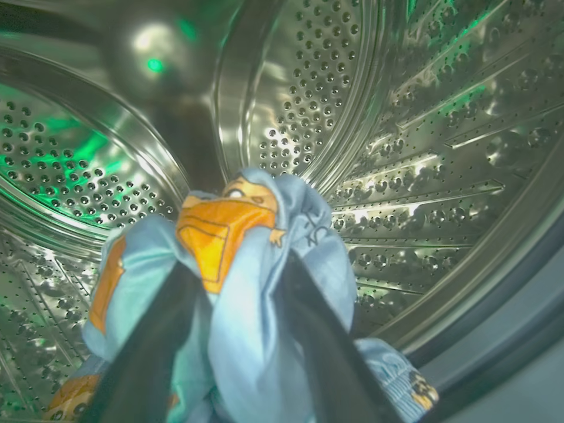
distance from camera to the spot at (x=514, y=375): 11.4 centimetres
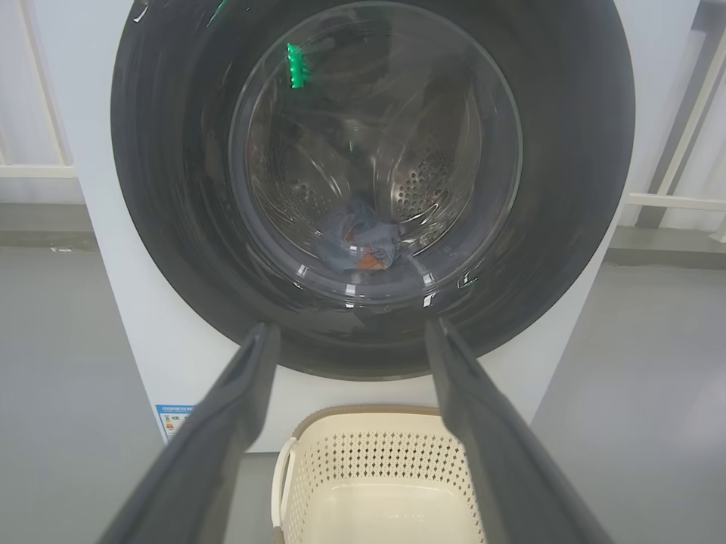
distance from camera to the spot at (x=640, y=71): 36.1 centimetres
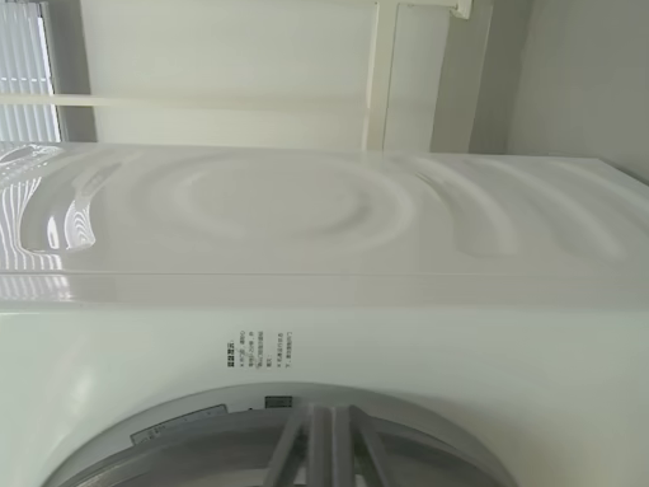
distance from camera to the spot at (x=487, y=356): 46.2 centimetres
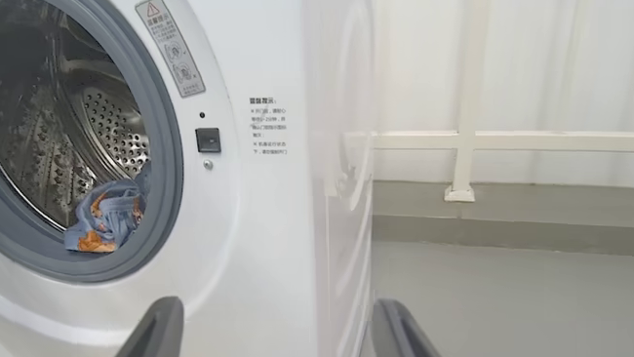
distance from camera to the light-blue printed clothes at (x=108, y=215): 55.1 centimetres
